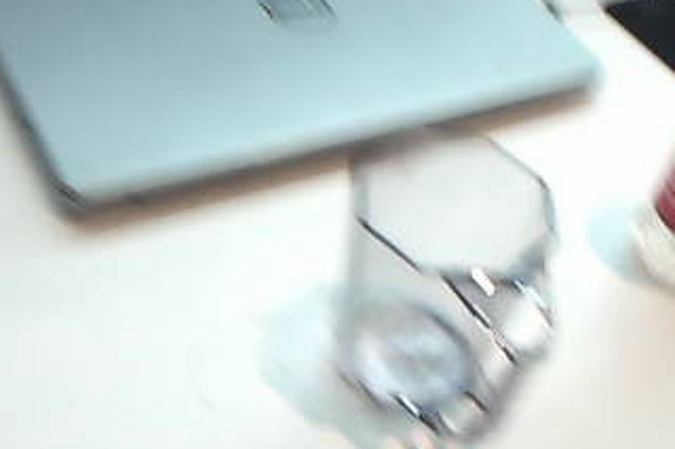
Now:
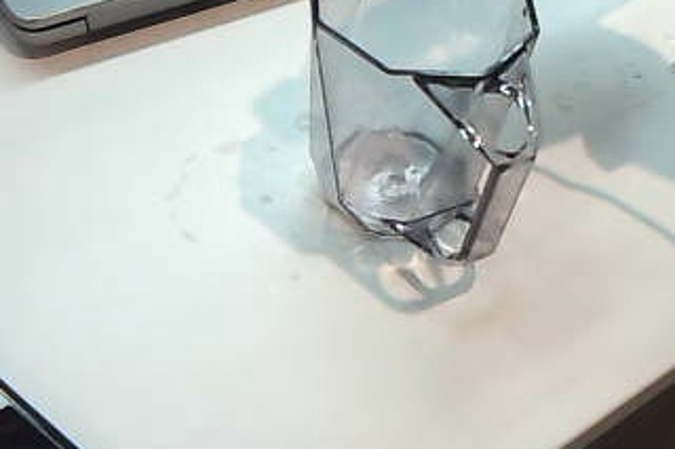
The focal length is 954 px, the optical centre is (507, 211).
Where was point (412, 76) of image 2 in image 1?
[437, 271]
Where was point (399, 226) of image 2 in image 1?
[409, 404]
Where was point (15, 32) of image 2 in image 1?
[65, 200]
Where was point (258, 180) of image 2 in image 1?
[278, 352]
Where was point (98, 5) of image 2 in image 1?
[145, 177]
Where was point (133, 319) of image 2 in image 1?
out of view
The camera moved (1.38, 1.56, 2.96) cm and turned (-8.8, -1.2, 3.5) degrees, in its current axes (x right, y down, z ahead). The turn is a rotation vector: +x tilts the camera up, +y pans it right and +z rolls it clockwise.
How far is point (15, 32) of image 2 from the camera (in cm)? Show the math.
Same point in image 1: (65, 200)
Lens distortion: small
Corrected for the turn = (65, 200) rotated by (8.8, 1.2, -3.5) degrees = (80, 80)
Shift in x = 80 − 15 = 65 px
Pixels from centre = 80 − 507 = -427 px
Depth = (focal length × move right − pixels from centre × move ahead) ÷ shift = (954 × 1.38 − (-427) × 2.96) ÷ 65 = (1316.52 − (-1263.92)) ÷ 65 = 2580.44 ÷ 65 = 39.7 cm
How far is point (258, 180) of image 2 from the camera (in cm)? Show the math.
Same point in image 1: (278, 352)
Lens distortion: small
Corrected for the turn = (278, 352) rotated by (8.8, 1.2, -3.5) degrees = (306, 217)
Shift in x = 306 − 258 = 48 px
Pixels from centre = 306 − 507 = -201 px
Depth = (focal length × move right − pixels from centre × move ahead) ÷ shift = (954 × 1.38 − (-201) × 2.96) ÷ 48 = (1316.52 − (-594.96)) ÷ 48 = 1911.48 ÷ 48 = 39.8 cm
